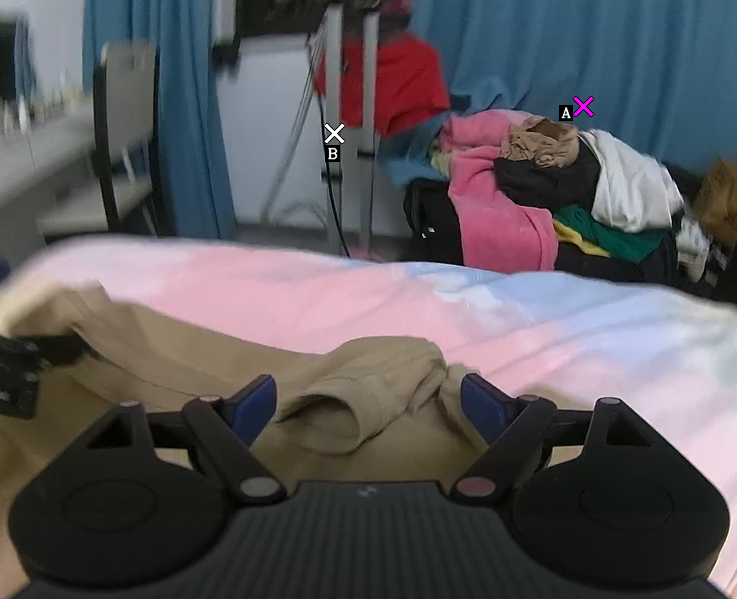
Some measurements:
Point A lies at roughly 103.3 cm from the camera.
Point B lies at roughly 76.5 cm from the camera.
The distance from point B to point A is 95.0 cm.
